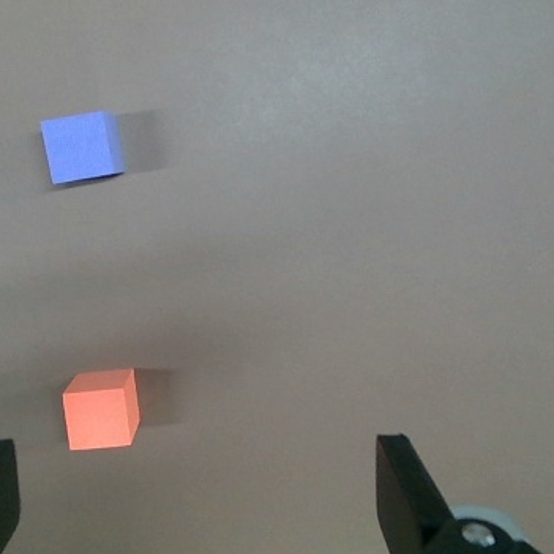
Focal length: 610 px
The physical width of the blue block at pixel column 81, row 142 comes out to 6.8 cm.
The plain orange block at pixel column 98, row 400 sits 60.5 cm from the camera.
The blue block at pixel column 81, row 142 lies at roughly 57.4 cm from the camera.
The distance separating the plain orange block at pixel column 98, row 400 and the blue block at pixel column 81, row 142 is roughly 25.3 cm.
